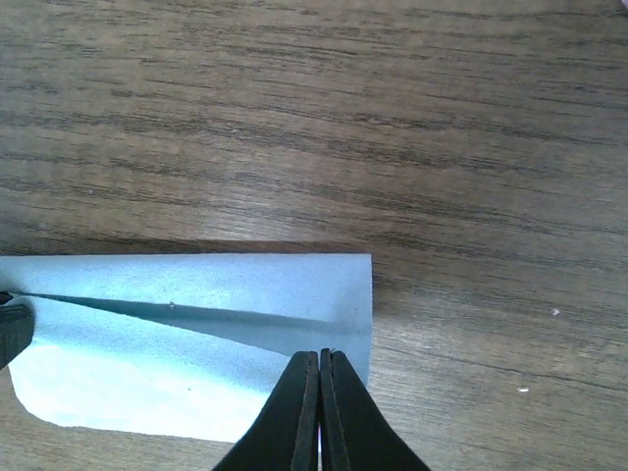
(1) Please compare the spot at (202,447) and the spot at (347,276) and say which is nearer to the camera.
Solution: From the camera's viewpoint, the closer of the spot at (202,447) and the spot at (347,276) is the spot at (347,276).
(2) Estimate, in the real 3D scene, the distance from the spot at (376,235) to the spot at (97,357).
Solution: As the crow flies, the spot at (376,235) to the spot at (97,357) is 10.3 centimeters.
(3) What distance separates the spot at (590,154) from the camera?
Solution: From the viewpoint of this photo, the spot at (590,154) is 10.0 centimeters away.
